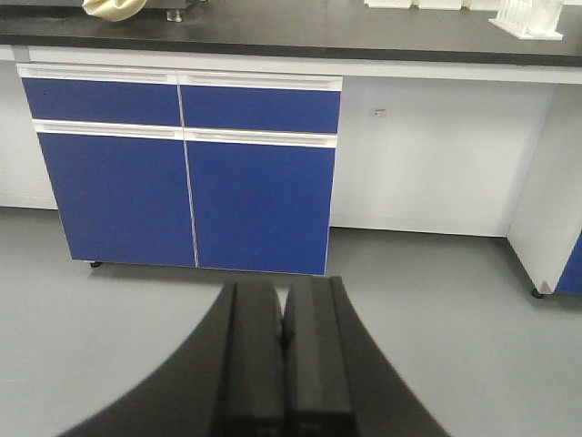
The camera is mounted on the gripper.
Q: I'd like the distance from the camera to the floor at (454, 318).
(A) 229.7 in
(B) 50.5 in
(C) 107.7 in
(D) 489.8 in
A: B
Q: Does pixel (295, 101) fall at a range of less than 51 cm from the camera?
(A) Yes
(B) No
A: B
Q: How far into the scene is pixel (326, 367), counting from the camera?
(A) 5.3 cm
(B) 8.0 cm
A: B
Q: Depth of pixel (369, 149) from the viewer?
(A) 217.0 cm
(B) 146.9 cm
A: B
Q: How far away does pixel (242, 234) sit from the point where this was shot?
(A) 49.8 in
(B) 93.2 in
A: A
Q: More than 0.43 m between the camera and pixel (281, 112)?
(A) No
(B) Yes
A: B
